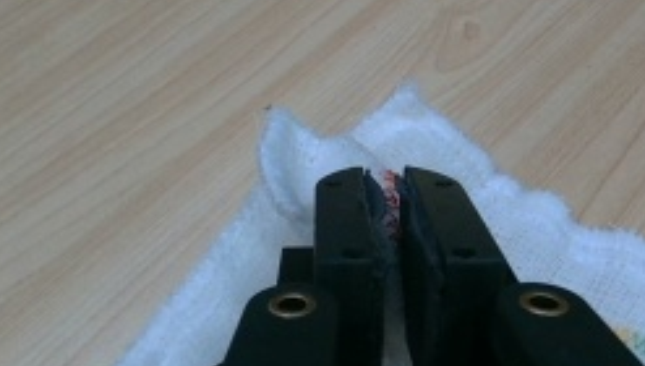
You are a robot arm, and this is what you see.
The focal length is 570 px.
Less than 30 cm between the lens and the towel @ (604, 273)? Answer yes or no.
yes
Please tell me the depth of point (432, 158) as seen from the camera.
roughly 17.2 cm
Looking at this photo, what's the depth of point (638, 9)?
roughly 21.1 cm
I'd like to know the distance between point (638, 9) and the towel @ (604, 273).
roughly 11.3 cm
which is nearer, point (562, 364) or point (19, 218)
point (562, 364)
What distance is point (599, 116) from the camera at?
roughly 18.5 cm
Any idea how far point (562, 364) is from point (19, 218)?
roughly 17.7 cm
